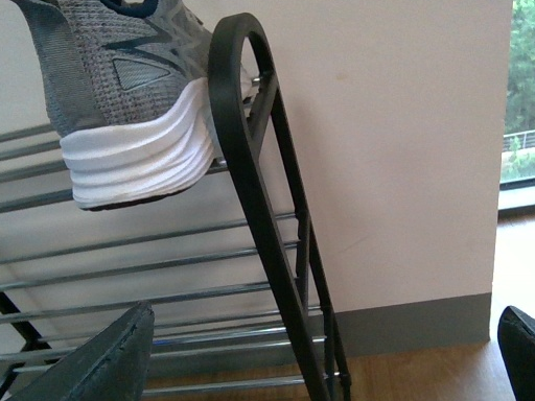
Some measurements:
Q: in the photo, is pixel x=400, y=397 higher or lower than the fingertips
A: In the photo, pixel x=400, y=397 appears lower than the fingertips.
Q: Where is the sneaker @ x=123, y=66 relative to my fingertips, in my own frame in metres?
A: 0.102m to the left, 0.031m up and 0.165m forward to get there.
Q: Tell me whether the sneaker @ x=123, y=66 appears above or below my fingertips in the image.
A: The sneaker @ x=123, y=66 appears above the fingertips in the image.
